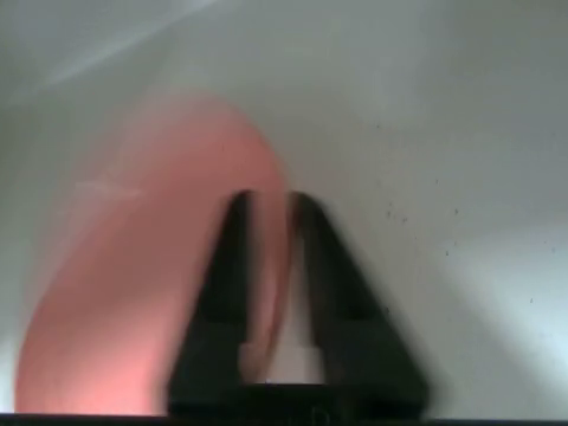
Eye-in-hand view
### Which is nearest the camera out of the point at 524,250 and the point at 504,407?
The point at 504,407

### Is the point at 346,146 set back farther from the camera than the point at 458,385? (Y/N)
Y

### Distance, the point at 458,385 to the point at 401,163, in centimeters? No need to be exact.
11cm

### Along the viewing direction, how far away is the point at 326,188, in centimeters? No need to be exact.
22cm

